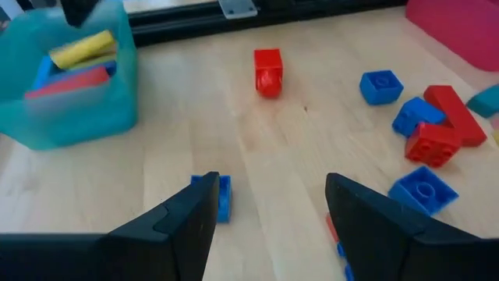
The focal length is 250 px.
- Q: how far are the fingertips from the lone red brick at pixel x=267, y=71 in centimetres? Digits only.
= 20
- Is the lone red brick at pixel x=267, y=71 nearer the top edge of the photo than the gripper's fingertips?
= yes
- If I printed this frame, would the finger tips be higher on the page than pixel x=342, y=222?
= yes
